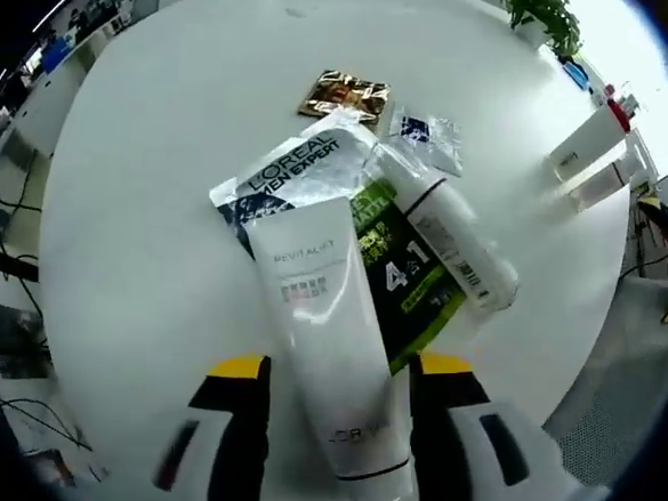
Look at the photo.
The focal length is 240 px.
**Question:** Is the camera more than 7 cm away from the white bottle at 449,235?
**Answer:** yes

**Question:** Is the camera more than 10 cm away from the green sachet at 403,274?
**Answer:** yes

**Question:** Is the camera more than 5.8 cm away from the white tube at 328,353?
**Answer:** yes

**Question:** Is the camera more than 7 cm away from the spot at 231,147?
**Answer:** yes

**Question:** Is the camera more than 10 cm away from the spot at 403,50?
**Answer:** yes

**Question:** Is the camera more than 29 cm away from the spot at 346,75?
**Answer:** no

**Question:** From the camera, how far is the spot at 155,250? Use cm.
**Answer:** 13.4 cm

